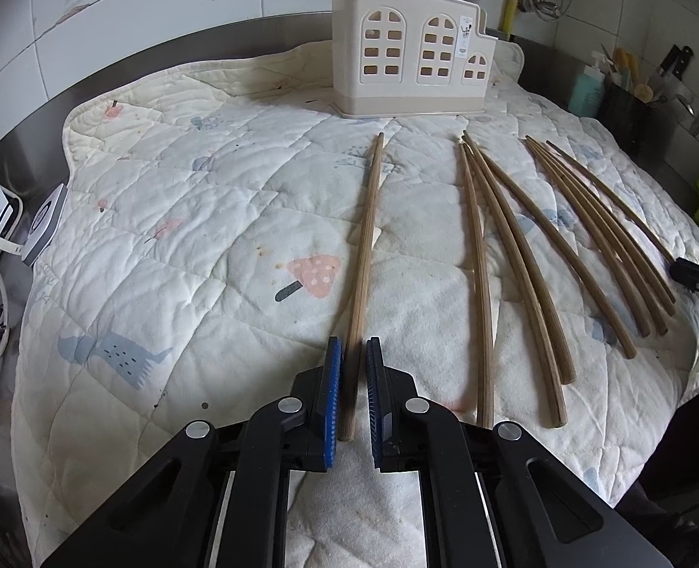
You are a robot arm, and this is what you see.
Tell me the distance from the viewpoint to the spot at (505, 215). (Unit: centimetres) 18.2
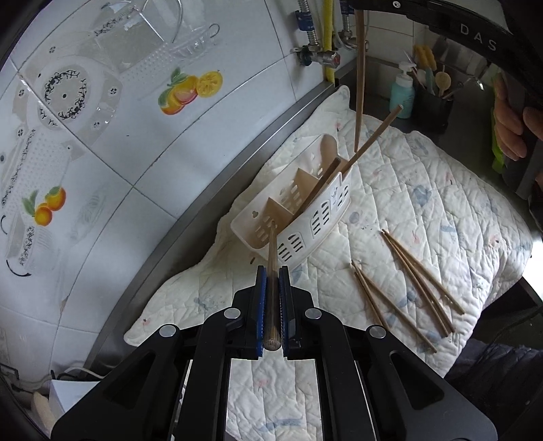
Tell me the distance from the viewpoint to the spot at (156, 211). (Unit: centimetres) 29.3
